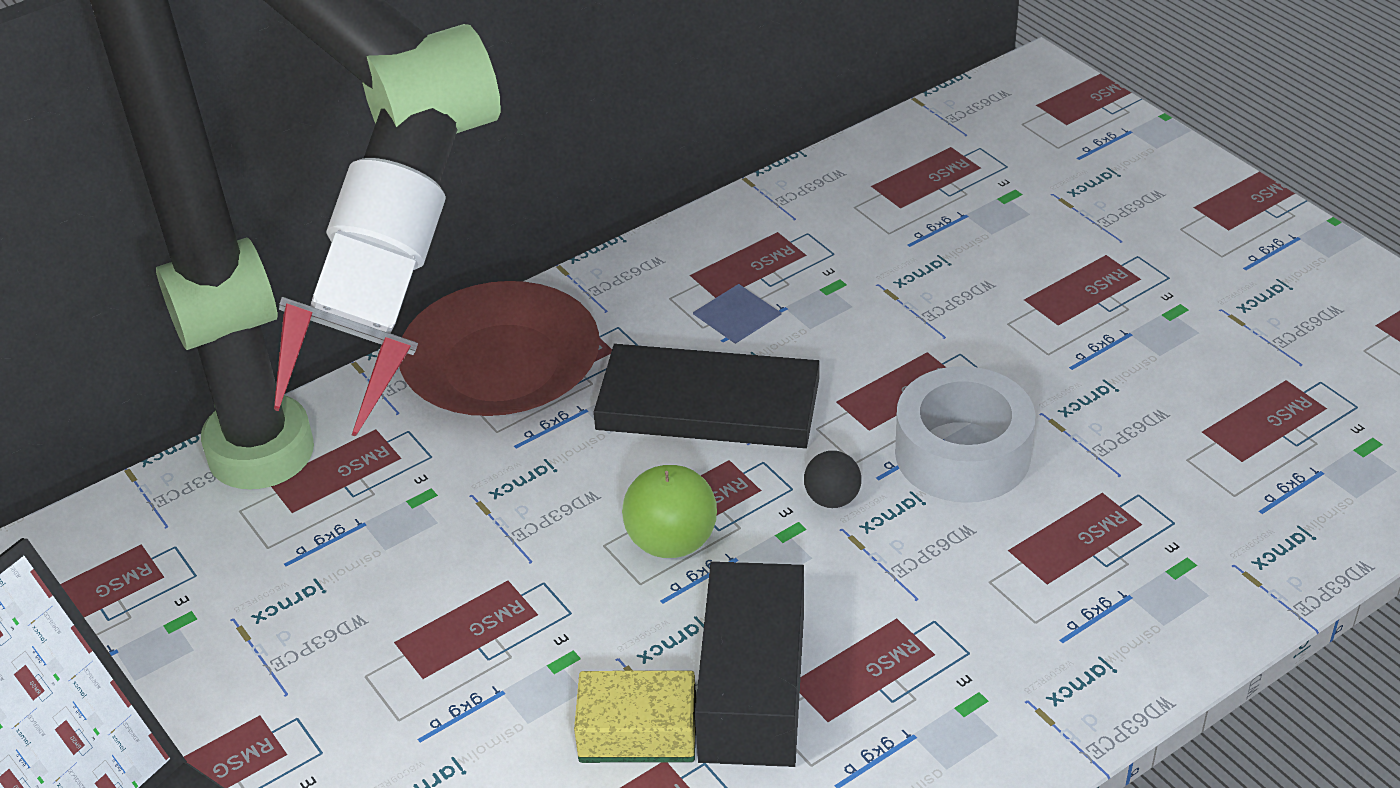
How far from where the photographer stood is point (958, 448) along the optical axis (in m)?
1.562

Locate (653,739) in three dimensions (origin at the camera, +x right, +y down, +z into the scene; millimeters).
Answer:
(-34, 249, 1386)

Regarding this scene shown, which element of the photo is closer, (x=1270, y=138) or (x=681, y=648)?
(x=681, y=648)

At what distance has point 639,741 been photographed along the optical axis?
1388 millimetres

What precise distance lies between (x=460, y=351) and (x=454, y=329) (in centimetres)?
2.7

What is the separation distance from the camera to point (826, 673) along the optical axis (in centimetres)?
146.0

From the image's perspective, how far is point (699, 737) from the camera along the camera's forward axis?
138.3 cm

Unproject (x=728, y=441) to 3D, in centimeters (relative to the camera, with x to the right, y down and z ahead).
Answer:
(2.4, 4.1, 164.5)

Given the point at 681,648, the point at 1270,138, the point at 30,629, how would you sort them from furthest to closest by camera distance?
1. the point at 1270,138
2. the point at 681,648
3. the point at 30,629

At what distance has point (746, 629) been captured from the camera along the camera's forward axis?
55.73 inches

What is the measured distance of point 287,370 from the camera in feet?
4.097

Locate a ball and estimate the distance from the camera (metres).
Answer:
[832, 479], 1.552 metres

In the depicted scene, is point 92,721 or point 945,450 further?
point 945,450

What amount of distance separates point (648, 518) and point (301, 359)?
43.8 cm

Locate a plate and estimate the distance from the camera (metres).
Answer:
(500, 348), 1.740 metres

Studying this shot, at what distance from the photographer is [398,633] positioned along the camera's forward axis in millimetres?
1506

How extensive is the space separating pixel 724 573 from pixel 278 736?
0.355 meters

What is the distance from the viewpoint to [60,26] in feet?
4.737

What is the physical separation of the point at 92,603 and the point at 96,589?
0.015m
